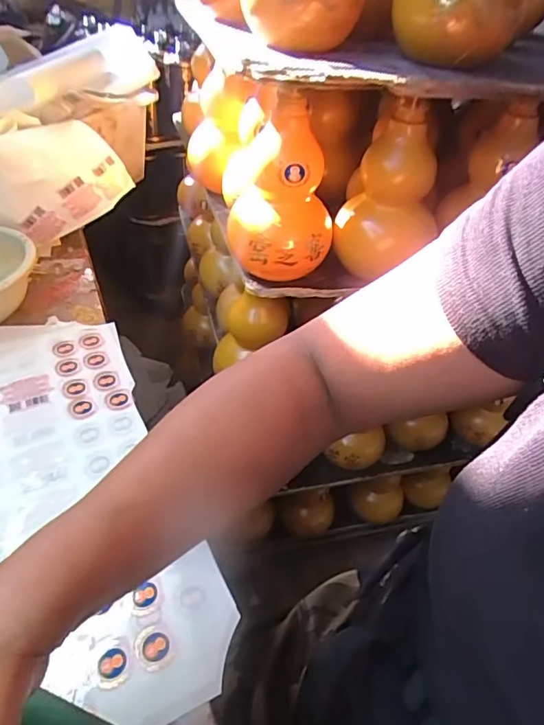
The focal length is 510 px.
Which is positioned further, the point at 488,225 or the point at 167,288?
the point at 167,288

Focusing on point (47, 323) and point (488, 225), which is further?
point (47, 323)

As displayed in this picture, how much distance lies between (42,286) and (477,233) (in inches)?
21.44

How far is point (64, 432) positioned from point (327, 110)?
0.433 metres

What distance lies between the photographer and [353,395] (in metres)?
0.296

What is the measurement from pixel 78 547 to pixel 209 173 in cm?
53.9

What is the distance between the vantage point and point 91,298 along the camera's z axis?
1.996ft

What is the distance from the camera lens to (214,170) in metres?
0.645

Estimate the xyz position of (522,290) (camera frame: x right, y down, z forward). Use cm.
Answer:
(10.6, -3.0, 21.8)

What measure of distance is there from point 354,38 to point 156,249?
1078 millimetres

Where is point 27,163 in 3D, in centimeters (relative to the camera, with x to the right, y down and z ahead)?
(-28.2, -22.9, 59.1)

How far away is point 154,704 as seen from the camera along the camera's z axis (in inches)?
11.90

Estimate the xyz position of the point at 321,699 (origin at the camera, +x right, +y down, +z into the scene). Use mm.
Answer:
(33, 224, 341)

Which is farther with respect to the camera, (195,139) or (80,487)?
(195,139)

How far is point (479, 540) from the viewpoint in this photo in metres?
0.222

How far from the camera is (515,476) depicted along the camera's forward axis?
218 mm

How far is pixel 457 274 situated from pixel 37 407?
38.7 centimetres

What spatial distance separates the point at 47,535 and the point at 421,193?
41.1 cm

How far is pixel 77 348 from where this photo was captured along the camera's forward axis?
1.765 feet

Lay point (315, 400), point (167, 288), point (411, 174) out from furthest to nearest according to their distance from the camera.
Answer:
point (167, 288)
point (411, 174)
point (315, 400)

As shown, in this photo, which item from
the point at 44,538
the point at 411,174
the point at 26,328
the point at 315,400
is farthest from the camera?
the point at 26,328

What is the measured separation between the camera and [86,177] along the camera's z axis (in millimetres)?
643

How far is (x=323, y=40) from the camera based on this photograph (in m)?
0.435
